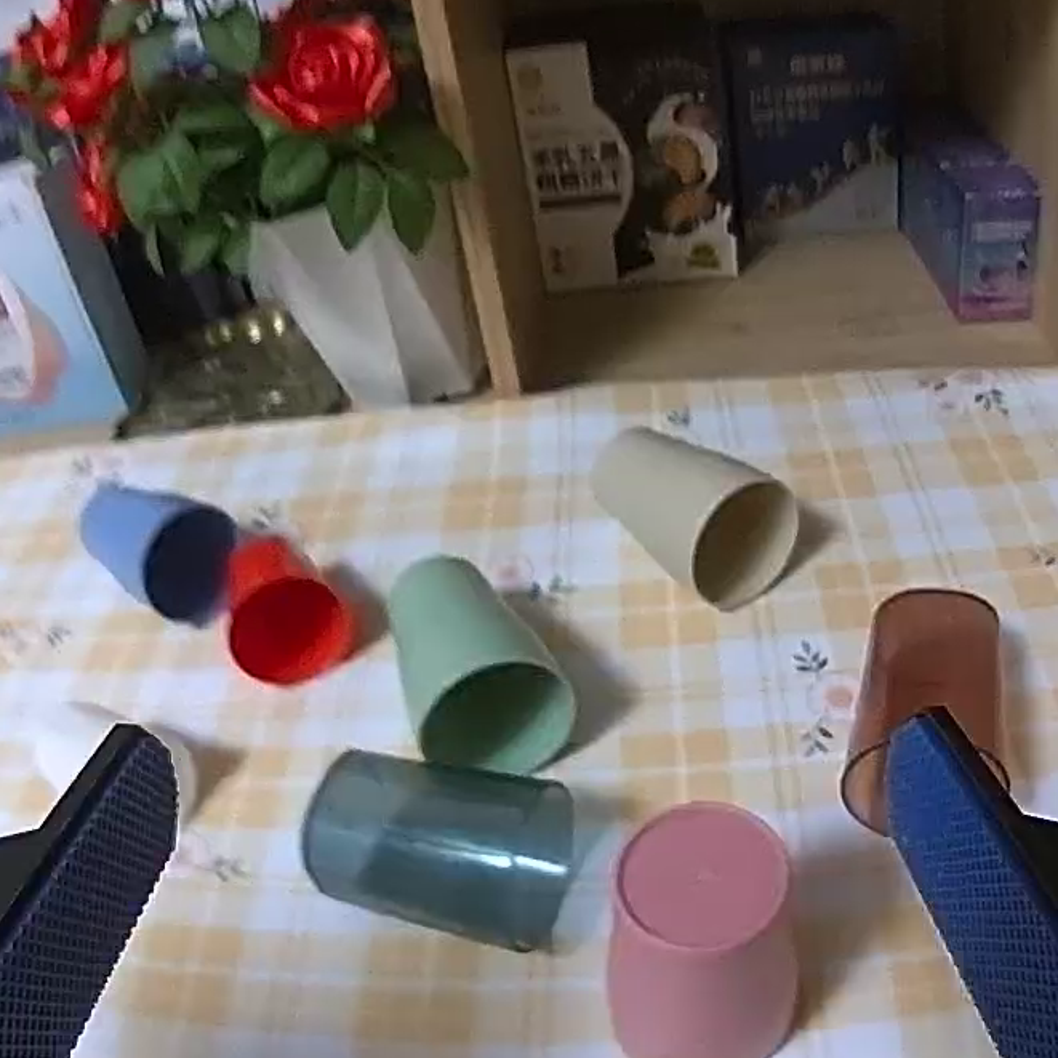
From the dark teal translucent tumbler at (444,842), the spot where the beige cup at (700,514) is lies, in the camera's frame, 113 millimeters right, 115 millimeters up and 122 millimeters forward.
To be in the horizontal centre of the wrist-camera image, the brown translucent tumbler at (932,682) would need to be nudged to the left.
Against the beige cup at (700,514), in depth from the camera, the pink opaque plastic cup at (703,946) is closer.
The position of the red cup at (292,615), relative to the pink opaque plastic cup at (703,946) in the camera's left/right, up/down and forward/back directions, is 173 millimeters left, 61 millimeters up and 256 millimeters forward.
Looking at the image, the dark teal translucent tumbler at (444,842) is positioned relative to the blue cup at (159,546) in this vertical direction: down.
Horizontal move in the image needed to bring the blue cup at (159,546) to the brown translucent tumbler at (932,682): right.
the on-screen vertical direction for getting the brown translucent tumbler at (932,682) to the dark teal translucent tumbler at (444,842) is down
